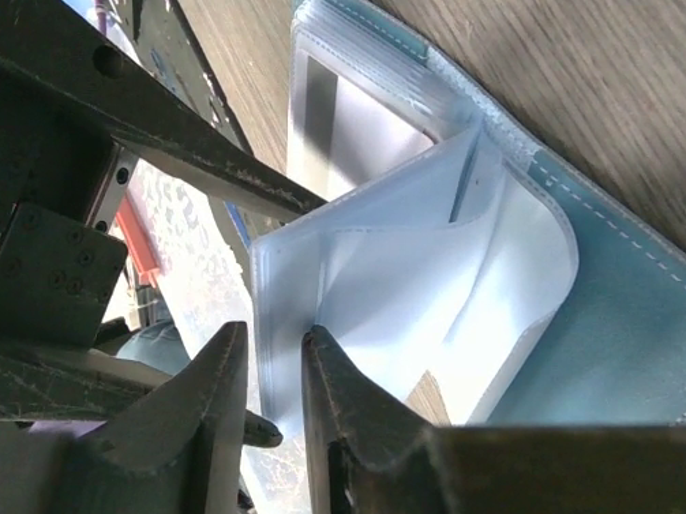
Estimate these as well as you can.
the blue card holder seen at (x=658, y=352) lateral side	Right.
